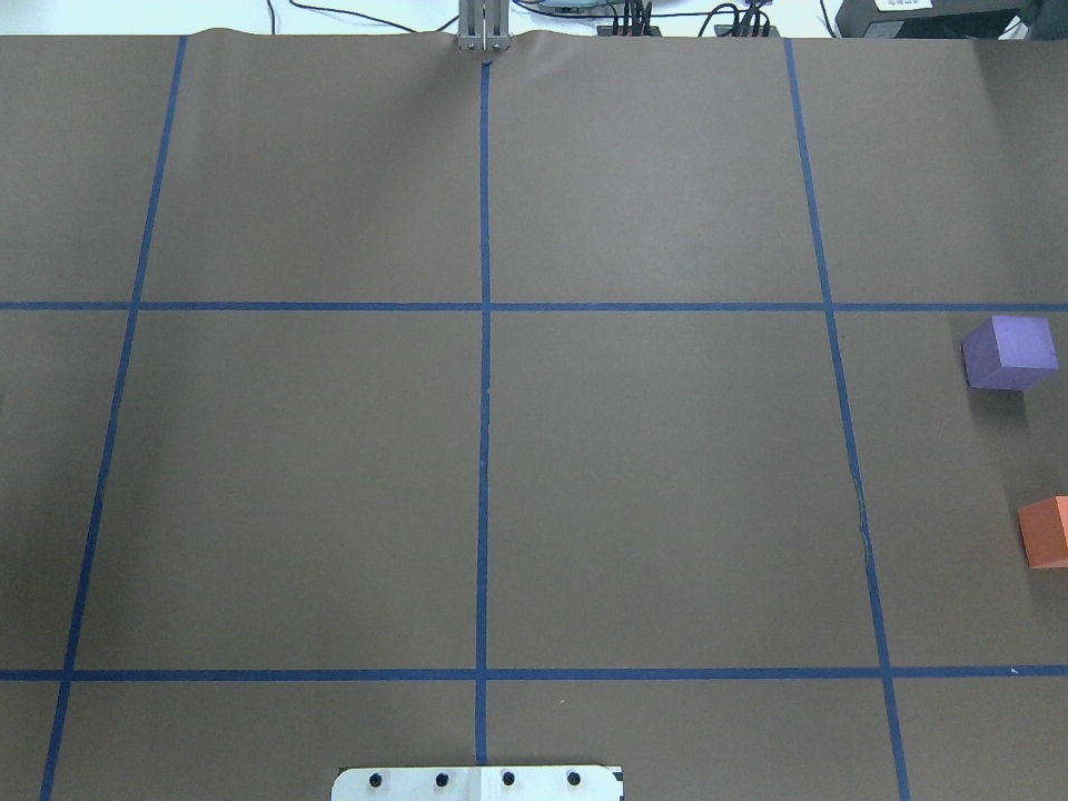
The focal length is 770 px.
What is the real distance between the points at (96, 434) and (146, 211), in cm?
28.4
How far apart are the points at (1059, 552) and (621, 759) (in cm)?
47.5
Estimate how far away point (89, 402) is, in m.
0.853
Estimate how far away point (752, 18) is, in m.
1.145
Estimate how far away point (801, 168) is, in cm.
97.6
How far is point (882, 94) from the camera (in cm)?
102.0
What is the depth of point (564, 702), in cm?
75.0
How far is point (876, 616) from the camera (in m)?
0.786
